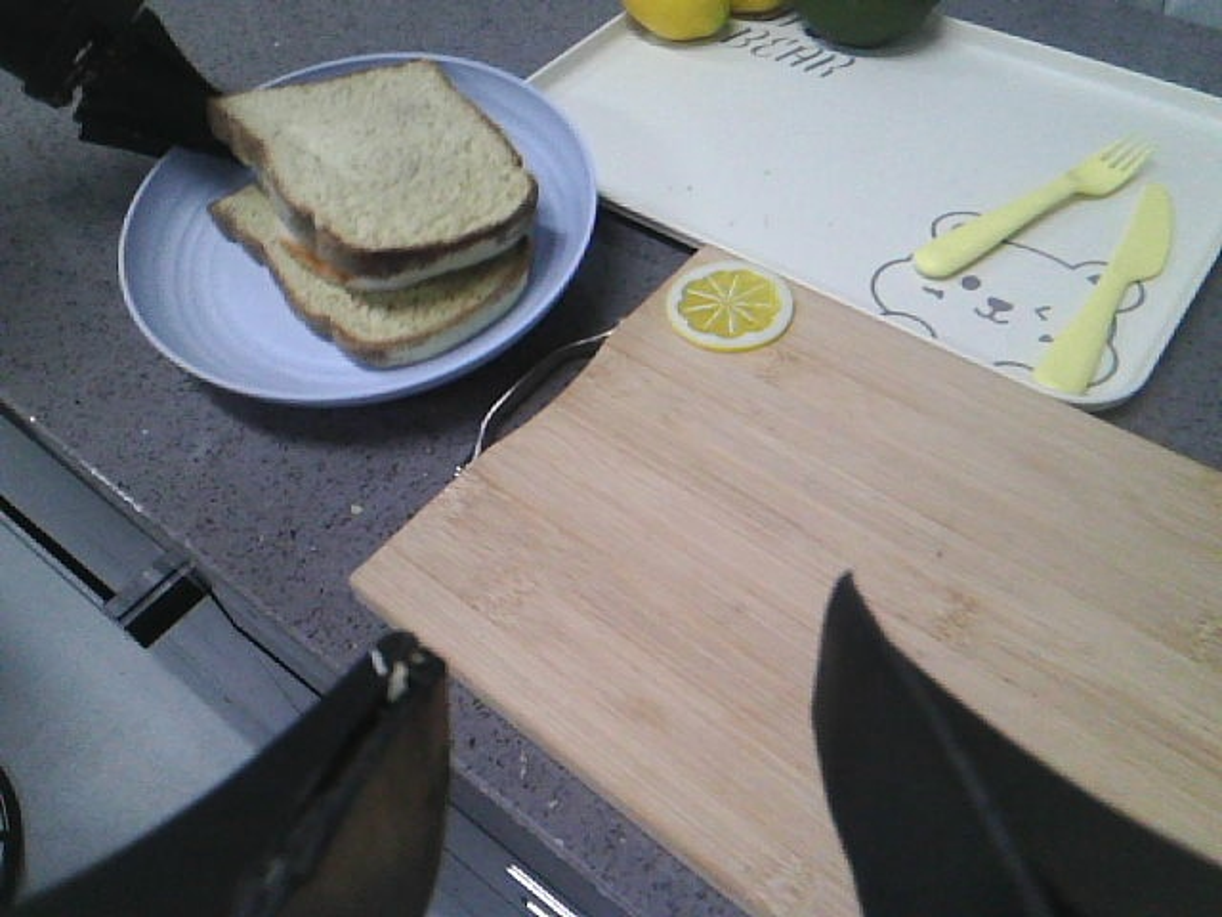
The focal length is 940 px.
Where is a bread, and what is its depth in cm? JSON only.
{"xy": [392, 180], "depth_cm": 43.8}
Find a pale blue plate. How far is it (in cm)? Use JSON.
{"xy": [205, 304], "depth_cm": 46.8}
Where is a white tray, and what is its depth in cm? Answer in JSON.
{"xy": [804, 157], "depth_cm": 52.7}
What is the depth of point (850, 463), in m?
0.376
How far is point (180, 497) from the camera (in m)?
0.402
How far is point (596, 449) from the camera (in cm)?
38.5
